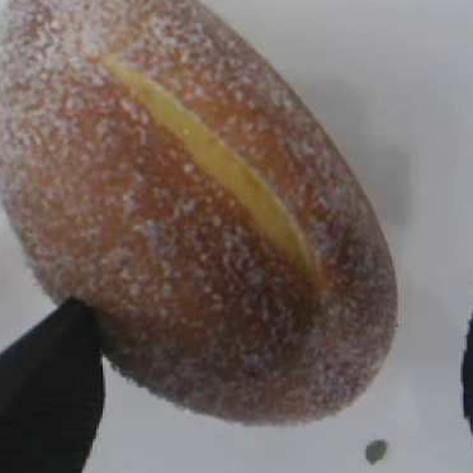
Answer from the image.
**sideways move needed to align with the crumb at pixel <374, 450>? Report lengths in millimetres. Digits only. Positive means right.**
27

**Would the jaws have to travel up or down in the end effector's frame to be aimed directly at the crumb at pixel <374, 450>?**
down

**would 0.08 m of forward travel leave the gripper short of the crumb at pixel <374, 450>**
no

